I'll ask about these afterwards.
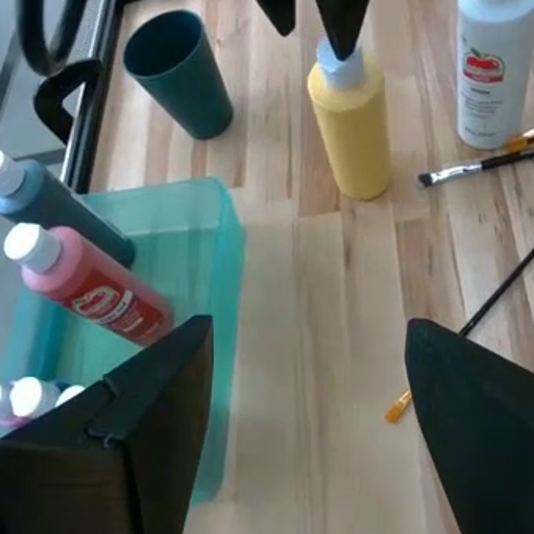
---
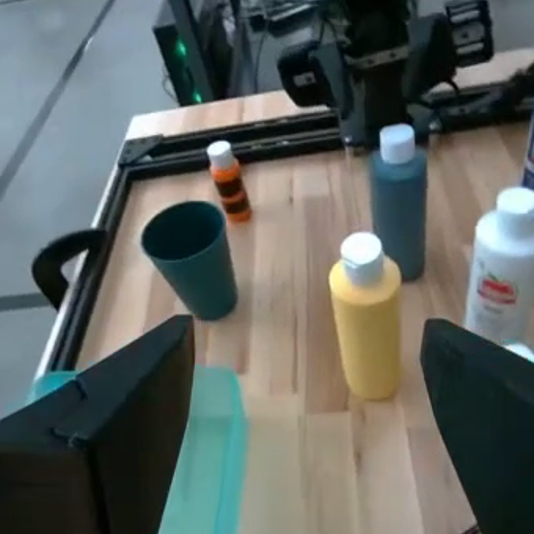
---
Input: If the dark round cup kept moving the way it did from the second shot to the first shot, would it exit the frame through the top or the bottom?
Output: the top
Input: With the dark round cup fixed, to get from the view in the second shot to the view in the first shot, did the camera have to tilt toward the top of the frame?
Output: no
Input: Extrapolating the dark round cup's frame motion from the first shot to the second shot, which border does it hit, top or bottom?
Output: bottom
